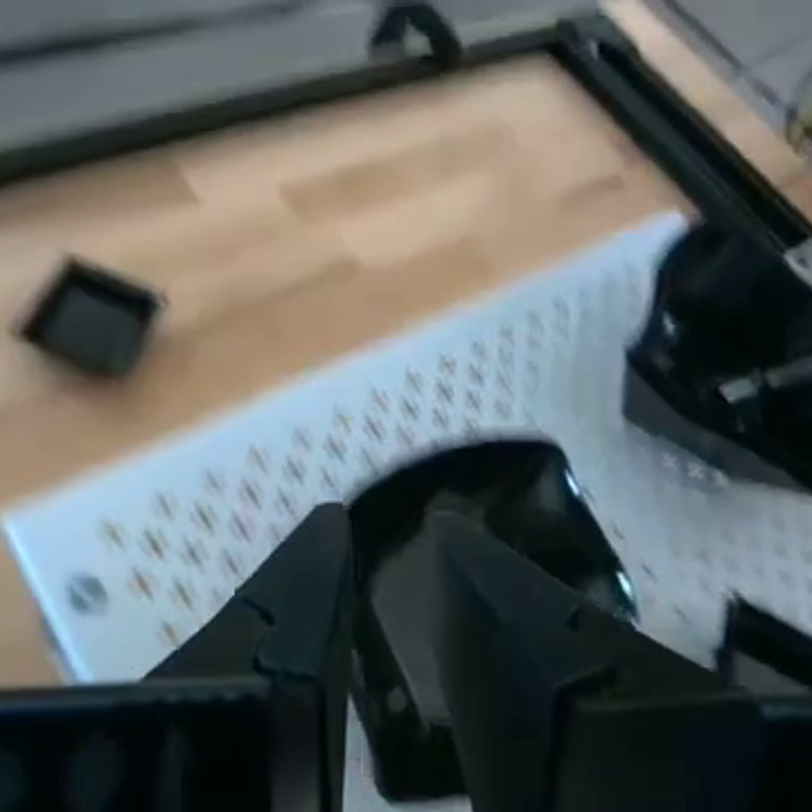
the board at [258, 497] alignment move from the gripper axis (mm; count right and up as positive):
(-32, -43)
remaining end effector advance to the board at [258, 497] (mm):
100
